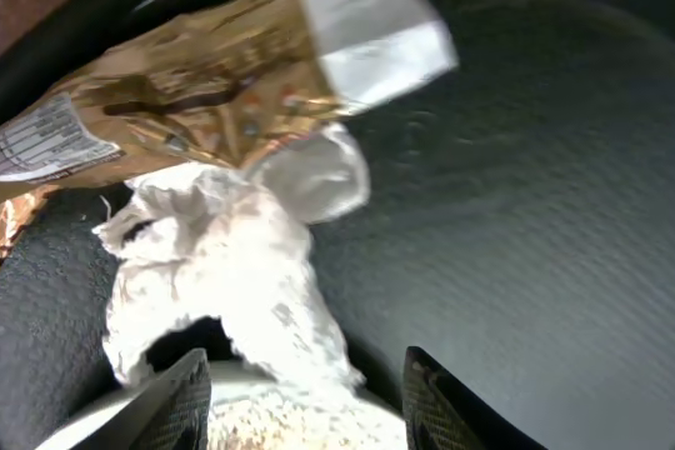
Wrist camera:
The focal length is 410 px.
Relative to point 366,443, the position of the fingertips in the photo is higher.
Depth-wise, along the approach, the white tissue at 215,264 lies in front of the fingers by 2.9cm.
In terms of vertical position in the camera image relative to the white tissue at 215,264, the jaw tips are further down.
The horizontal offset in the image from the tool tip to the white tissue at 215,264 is 2.6cm left.
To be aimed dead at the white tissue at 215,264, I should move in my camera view up.
